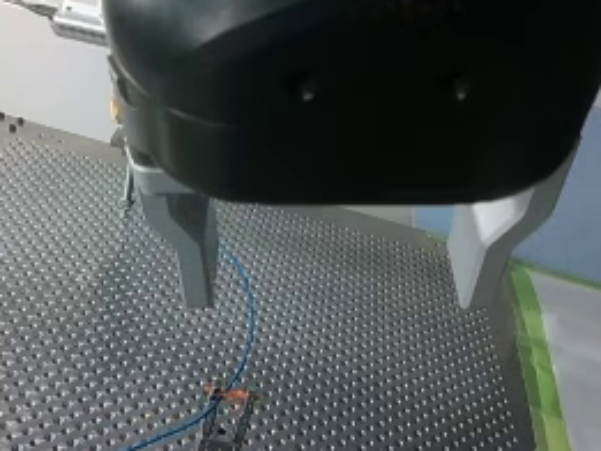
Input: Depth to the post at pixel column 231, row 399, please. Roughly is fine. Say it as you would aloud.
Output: forty-eight centimetres
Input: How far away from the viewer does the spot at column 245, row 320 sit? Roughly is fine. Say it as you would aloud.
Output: eighty centimetres
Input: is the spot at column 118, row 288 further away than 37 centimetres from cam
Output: yes
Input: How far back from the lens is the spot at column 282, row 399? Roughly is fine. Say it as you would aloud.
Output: seventy-one centimetres
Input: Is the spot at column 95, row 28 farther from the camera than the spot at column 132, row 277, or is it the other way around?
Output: the spot at column 132, row 277
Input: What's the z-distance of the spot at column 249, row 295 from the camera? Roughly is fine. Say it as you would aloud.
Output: eighty-four centimetres
